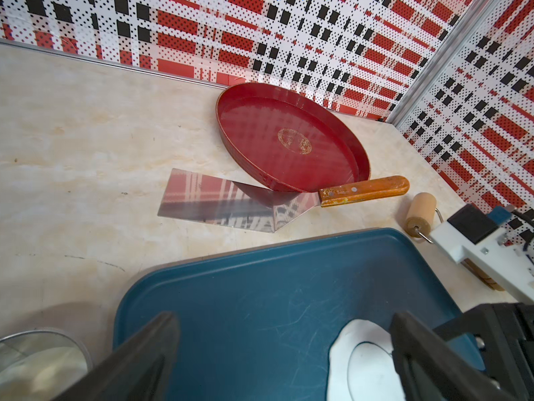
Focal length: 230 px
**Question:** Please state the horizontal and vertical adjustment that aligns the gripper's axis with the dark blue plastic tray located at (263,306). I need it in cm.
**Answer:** Left 1.7 cm and down 9.4 cm

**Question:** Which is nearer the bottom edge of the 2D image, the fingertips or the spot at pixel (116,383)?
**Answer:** The spot at pixel (116,383)

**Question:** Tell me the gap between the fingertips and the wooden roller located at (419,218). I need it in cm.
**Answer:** Around 35.3 cm

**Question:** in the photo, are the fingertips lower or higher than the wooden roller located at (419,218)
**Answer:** Lower

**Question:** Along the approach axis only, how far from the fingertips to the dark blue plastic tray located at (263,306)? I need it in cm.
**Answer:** Around 8.4 cm

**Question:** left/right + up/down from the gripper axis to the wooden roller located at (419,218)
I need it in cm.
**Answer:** Right 22.5 cm and down 10.5 cm

